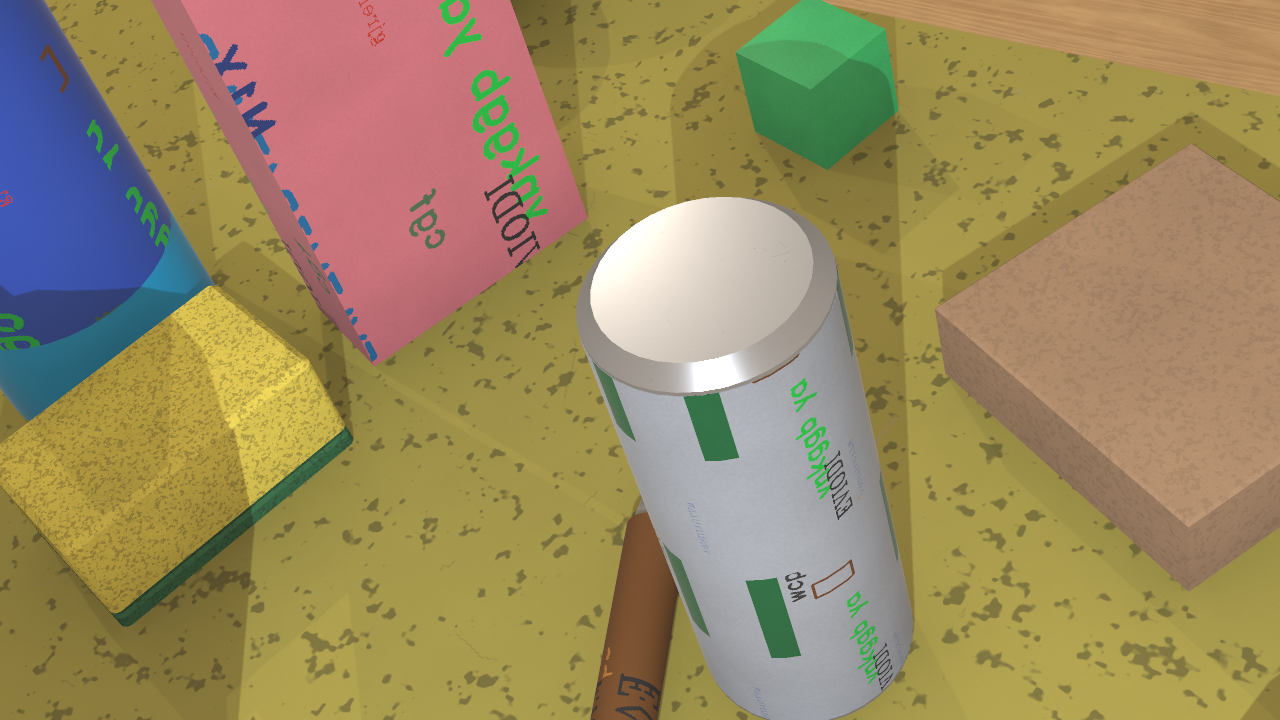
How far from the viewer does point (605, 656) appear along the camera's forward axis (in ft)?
1.417

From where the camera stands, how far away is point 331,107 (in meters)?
0.480

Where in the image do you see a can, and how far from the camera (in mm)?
(753, 450), 340 mm

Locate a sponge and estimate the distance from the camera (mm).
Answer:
(171, 451), 481 mm

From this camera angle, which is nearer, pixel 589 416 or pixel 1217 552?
pixel 1217 552

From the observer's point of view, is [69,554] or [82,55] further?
[82,55]

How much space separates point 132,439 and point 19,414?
97 millimetres

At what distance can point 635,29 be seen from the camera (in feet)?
2.046

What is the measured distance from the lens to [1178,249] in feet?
1.497

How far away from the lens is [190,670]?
1.568 feet

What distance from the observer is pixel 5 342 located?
52.2 cm

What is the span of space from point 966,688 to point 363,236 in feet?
0.717

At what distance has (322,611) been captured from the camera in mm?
481

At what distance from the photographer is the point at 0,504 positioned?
539 millimetres

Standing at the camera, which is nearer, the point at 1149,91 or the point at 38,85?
the point at 38,85

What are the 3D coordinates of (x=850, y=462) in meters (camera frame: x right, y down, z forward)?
(0.044, 0.021, 0.360)

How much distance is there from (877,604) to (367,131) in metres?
0.203

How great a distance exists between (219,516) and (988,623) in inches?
8.63

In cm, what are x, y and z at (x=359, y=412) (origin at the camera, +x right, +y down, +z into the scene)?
(-8.6, 1.6, 52.9)
